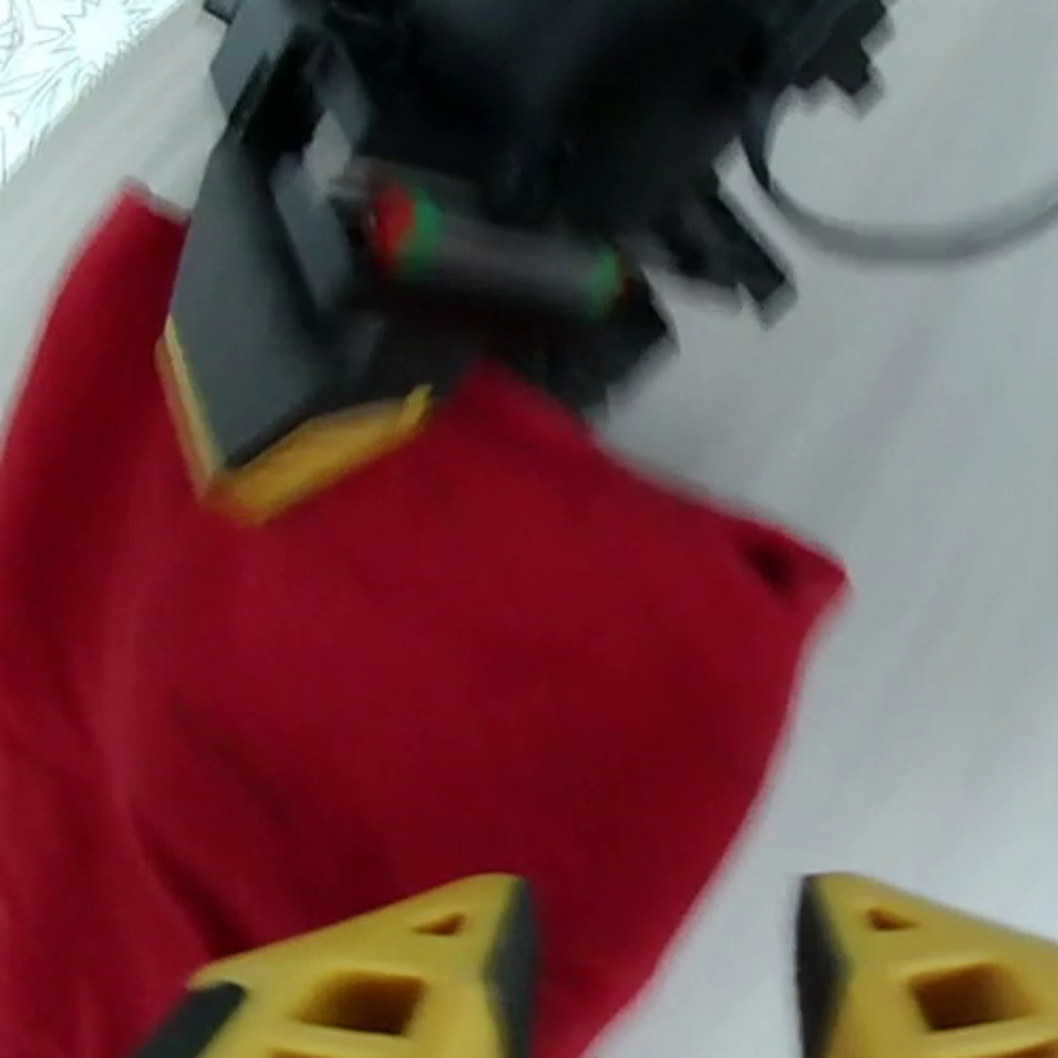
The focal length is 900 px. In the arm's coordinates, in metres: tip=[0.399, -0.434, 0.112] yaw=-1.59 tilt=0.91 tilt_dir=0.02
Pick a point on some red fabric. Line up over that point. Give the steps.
Red fabric: pixel (179, 738)
Going straight down, the gripper lands at: (659, 909)
Error right in the image ≈ -0.114 m
Error up in the image ≈ 0.032 m
Image right, in the arm's axes = (cos(yaw), sin(yaw)) = (cos(-1.59), sin(-1.59)) = (-0.019, -1.000)
Image up, in the arm's axes = (-sin(yaw), cos(yaw)) = (1.000, -0.019)
Move = error right × image right + error up × image up = -0.114 × (-0.019, -1.000) + 0.032 × (1.000, -0.019) = (0.034, 0.113) m
Goal = tip + move = (0.399, -0.434) + (0.034, 0.113) = (0.433, -0.321) m
Length of the move = √(0.034² + 0.113²) = 0.118 m
Lined up to begin with (within 0.02 m)? 0.118 ≥ 0.02, so no
